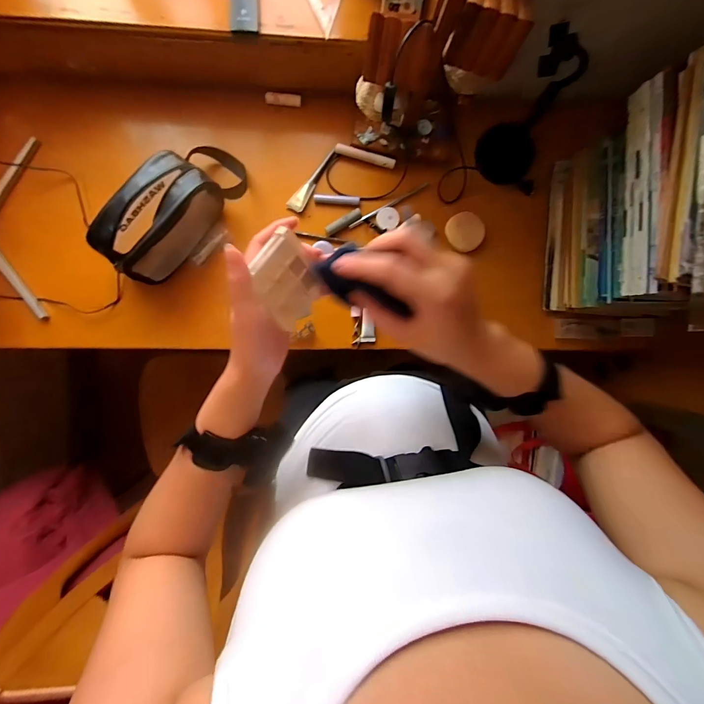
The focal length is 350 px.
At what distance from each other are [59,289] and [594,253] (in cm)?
97.3

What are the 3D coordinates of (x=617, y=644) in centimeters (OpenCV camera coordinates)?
(13.3, 14.6, 17.5)

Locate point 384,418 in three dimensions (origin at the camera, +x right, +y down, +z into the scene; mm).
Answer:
(39, 77, 409)

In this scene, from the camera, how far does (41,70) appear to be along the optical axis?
573 millimetres

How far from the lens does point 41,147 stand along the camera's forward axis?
0.636 m

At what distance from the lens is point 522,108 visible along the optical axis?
0.560 meters

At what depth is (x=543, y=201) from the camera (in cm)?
66.9

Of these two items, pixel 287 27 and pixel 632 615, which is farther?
pixel 287 27

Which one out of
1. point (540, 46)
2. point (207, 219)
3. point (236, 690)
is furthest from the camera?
point (207, 219)

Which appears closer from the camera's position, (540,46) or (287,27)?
(540,46)

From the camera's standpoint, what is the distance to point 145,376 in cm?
98.5

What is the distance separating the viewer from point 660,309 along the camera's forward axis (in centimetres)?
63.9

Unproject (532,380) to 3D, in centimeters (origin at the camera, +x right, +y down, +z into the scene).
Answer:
(16.9, 2.7, 32.4)

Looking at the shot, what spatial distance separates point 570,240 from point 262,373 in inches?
24.78

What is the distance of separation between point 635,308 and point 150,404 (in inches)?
47.16

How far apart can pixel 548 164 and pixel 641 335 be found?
0.389m

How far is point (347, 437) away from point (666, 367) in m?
0.695

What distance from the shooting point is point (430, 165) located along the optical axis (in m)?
0.651

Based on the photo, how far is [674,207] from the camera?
1.352 feet

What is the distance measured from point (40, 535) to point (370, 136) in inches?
42.63

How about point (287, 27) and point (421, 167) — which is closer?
point (287, 27)

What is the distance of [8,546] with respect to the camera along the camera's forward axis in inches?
30.32

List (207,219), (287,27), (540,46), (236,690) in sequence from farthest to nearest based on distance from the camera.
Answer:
(207,219) → (287,27) → (540,46) → (236,690)
